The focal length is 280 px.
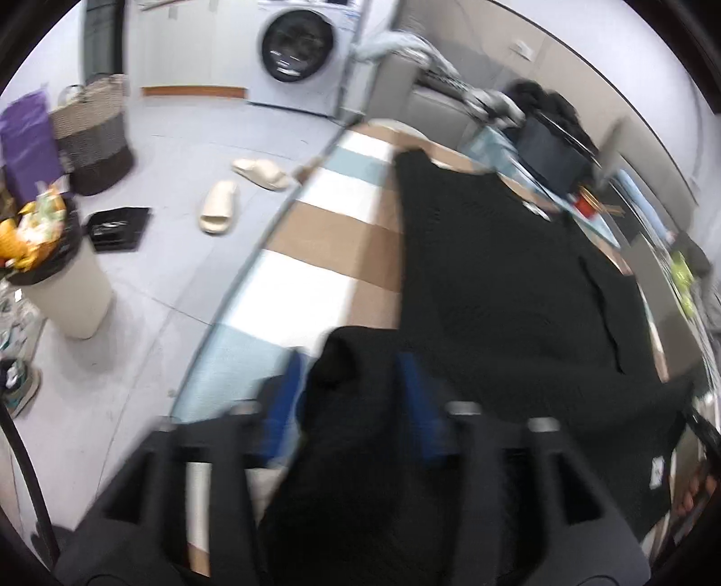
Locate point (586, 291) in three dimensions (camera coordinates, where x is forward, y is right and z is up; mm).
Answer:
(211, 247, -6)

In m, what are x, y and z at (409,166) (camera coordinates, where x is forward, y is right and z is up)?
(0.275, 0.065, 0.128)

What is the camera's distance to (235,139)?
44.19 inches

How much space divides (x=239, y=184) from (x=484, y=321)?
98.8 cm

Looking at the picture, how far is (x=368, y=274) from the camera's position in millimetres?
194

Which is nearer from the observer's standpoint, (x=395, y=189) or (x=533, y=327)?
(x=533, y=327)

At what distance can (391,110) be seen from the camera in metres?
1.15

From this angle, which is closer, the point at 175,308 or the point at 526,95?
the point at 175,308

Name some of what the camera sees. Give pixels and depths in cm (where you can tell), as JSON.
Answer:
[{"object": "bin", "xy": [68, 289]}, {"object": "black knit garment", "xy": [495, 270], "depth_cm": 20.0}, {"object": "checked tablecloth", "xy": [325, 235], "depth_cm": 20.8}, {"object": "washing machine", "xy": [300, 49], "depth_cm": 112.1}]

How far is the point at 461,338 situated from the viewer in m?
0.16

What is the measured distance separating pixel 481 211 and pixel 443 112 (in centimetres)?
116.2

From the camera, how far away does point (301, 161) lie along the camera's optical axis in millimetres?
1094

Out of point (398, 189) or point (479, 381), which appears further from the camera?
point (398, 189)

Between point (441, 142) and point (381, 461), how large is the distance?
1.41 m

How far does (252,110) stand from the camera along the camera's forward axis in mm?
1355

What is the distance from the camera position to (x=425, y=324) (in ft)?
0.53

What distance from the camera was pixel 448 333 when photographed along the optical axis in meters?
0.16

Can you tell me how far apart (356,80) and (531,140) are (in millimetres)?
991
